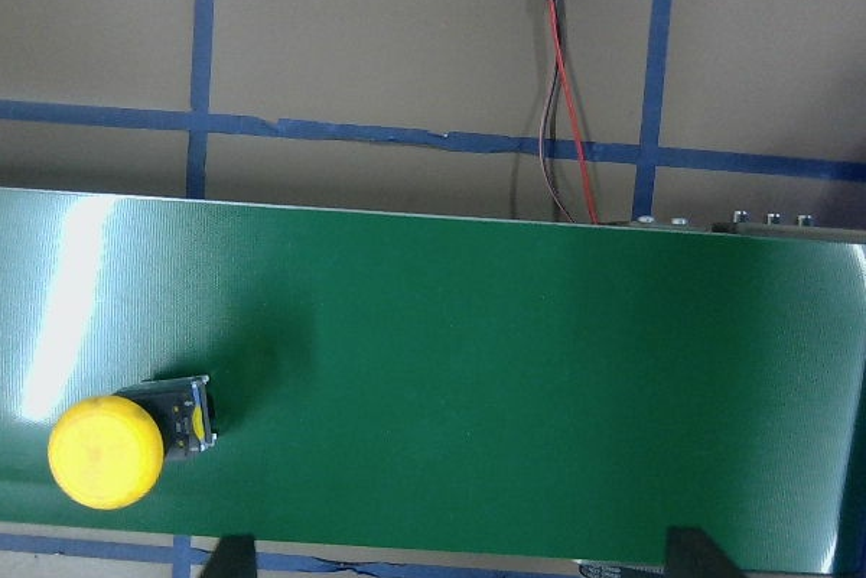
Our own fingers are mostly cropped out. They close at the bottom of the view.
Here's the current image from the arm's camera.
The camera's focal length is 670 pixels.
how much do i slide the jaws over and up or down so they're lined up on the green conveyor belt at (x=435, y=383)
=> left 0 mm, up 11 mm
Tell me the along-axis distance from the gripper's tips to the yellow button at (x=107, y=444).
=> around 89 mm
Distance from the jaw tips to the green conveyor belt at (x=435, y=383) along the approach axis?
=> around 137 mm
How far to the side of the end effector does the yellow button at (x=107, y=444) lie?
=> left 124 mm
